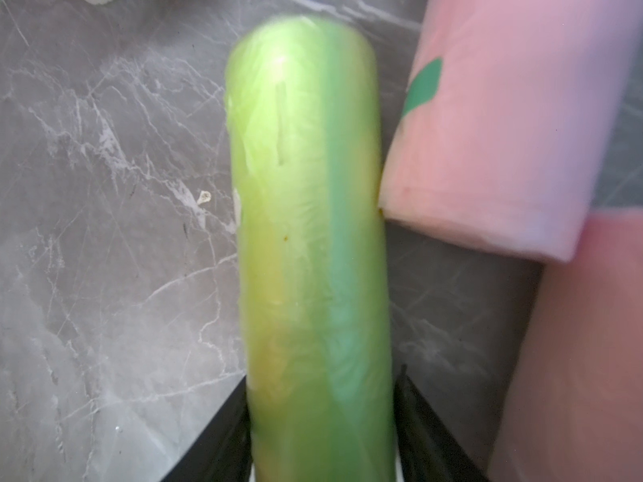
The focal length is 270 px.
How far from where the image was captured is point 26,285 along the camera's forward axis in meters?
0.170

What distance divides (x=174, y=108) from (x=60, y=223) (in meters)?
0.100

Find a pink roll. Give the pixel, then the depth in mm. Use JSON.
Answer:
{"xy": [502, 137], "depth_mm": 55}

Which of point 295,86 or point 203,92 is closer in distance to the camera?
point 295,86

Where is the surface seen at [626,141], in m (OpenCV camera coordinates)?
(0.096, -0.029, 0.083)

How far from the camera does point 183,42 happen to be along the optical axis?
0.432 ft

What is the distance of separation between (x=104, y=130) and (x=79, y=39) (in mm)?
55

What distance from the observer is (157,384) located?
14.1cm

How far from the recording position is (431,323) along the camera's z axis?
10.1 cm

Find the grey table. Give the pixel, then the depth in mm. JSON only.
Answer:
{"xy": [72, 209], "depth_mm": 157}

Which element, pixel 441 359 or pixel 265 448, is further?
pixel 441 359

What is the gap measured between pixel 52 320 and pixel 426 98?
0.224m

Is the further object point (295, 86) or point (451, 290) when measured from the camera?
point (451, 290)

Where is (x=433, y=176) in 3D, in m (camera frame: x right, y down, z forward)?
(0.025, -0.014, 0.060)

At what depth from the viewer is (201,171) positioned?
5.10 inches

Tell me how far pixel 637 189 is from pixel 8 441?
342 mm

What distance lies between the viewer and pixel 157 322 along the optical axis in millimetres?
140

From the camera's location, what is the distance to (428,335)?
10.1 cm

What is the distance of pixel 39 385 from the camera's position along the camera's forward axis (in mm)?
168

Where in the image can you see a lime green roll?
(306, 209)
